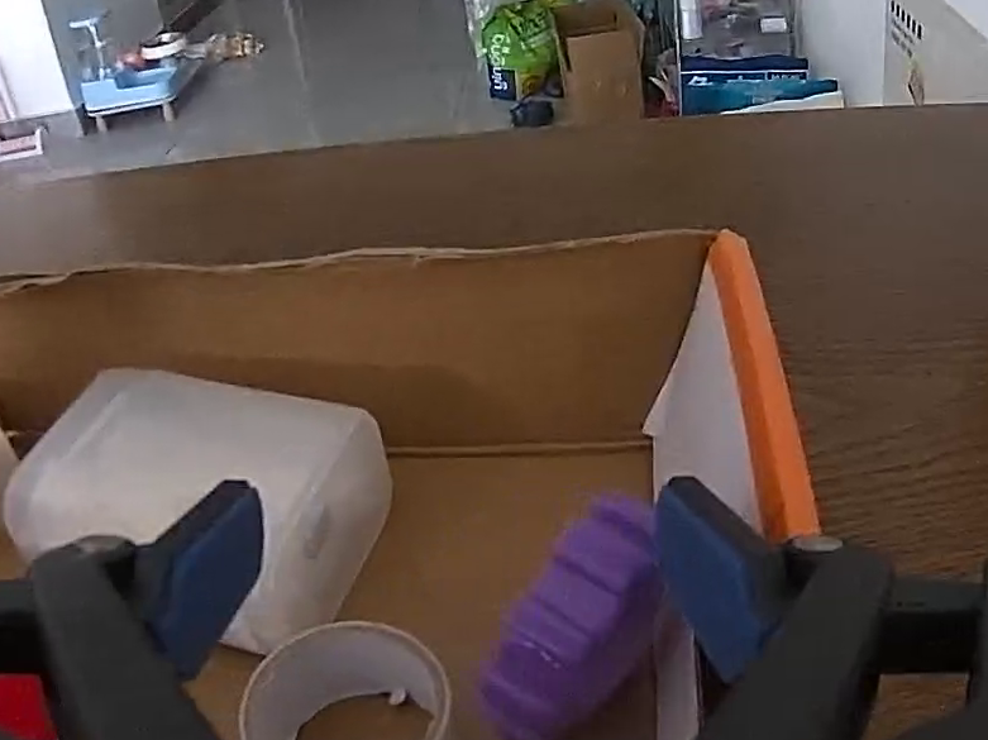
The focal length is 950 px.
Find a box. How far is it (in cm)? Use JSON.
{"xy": [596, 36], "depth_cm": 209.2}
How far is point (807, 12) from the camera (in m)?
1.727
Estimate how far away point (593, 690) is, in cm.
18.0
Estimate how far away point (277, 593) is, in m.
0.197
